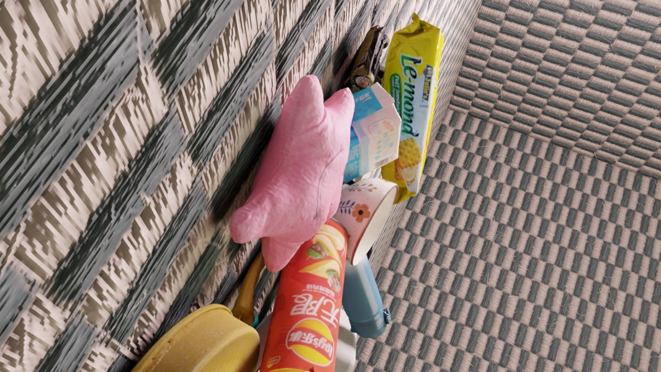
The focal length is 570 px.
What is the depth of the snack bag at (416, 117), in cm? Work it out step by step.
Opposite edges: (421, 19), (395, 202)
True span ≈ 26.0 cm
Span in pixels = sqrt((421 - 395)^2 + (202 - 19)^2) = 185 px
Depth = focal length * true span / span in pixels = 570 * 26.0 / 185 = 80.1 cm
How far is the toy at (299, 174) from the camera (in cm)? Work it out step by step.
Opposite edges: (348, 87), (264, 265)
True span ≈ 18.6 cm
Span in pixels = sqrt((348 - 264)^2 + (265 - 87)^2) = 197 px
Depth = focal length * true span / span in pixels = 570 * 18.6 / 197 = 53.8 cm
